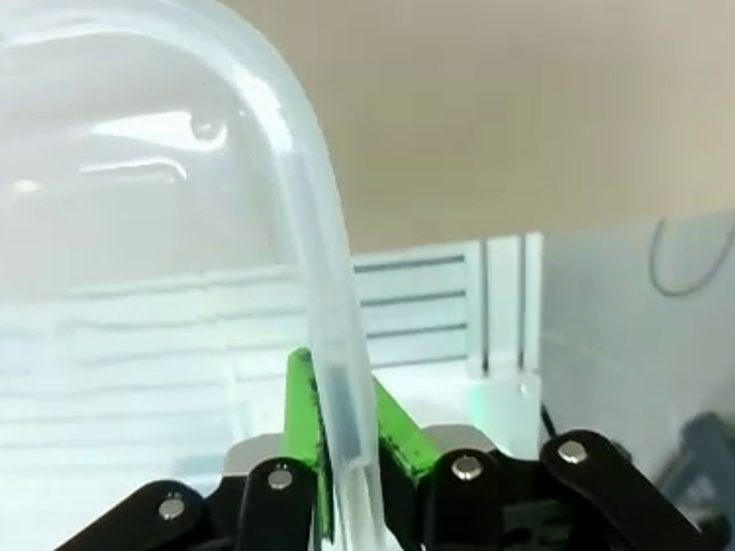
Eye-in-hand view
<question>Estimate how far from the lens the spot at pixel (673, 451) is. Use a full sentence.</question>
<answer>The depth of the spot at pixel (673, 451) is 63.8 in.</answer>
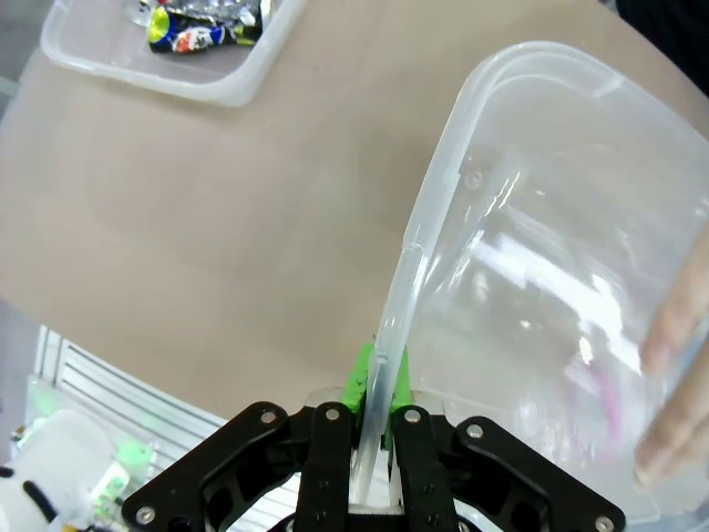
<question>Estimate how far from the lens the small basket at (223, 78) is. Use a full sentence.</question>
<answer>The depth of the small basket at (223, 78) is 12.8 in.</answer>
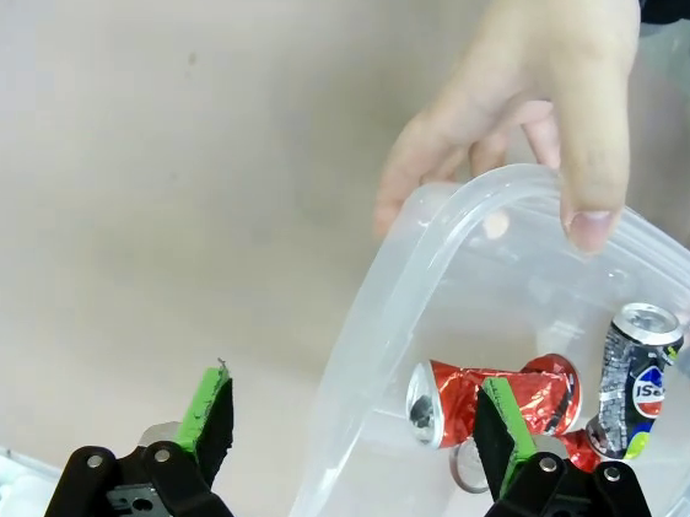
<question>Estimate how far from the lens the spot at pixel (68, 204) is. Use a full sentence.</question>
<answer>The depth of the spot at pixel (68, 204) is 12.1 in.</answer>
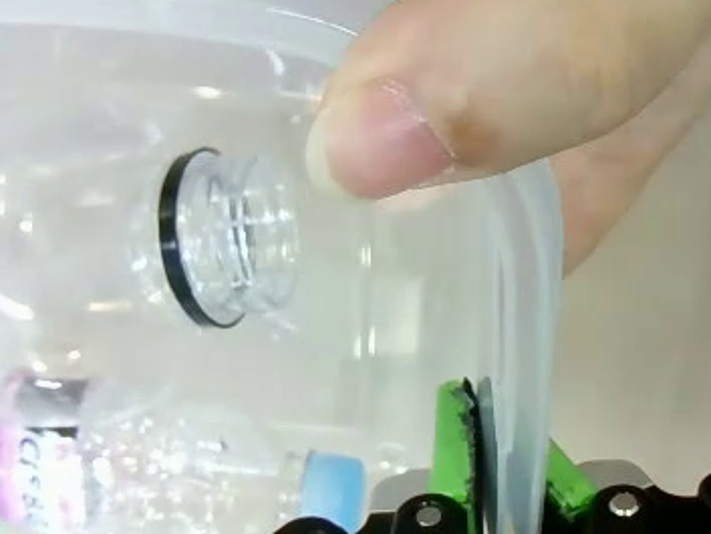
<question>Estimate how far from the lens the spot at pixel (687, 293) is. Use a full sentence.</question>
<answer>The depth of the spot at pixel (687, 293) is 12.9 in.</answer>
